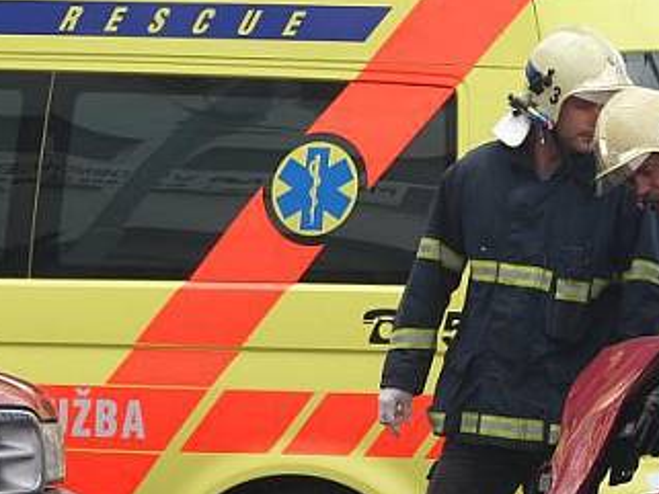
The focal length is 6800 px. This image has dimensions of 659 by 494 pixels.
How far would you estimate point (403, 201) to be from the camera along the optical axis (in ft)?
62.7

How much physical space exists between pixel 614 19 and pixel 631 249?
5.77ft

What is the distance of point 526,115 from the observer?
57.7 ft

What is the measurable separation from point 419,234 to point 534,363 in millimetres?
1698

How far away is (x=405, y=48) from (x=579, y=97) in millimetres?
1778

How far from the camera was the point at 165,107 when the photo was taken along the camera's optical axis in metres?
19.5

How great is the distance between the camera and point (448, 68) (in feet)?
62.6

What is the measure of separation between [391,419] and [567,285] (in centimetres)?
71

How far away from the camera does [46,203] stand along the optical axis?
19.5 metres

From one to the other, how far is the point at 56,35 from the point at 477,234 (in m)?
2.41

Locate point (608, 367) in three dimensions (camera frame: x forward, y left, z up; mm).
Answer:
(15928, -654, -284)

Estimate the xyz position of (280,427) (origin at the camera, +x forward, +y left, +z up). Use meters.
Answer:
(19.10, 0.14, -0.51)

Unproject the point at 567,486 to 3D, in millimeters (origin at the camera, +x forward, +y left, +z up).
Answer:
(15603, -546, -551)

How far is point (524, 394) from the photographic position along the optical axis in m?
17.4

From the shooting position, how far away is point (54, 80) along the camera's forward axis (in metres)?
19.6

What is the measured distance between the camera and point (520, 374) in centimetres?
1741

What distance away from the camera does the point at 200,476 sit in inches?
759

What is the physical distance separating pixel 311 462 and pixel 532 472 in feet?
4.46
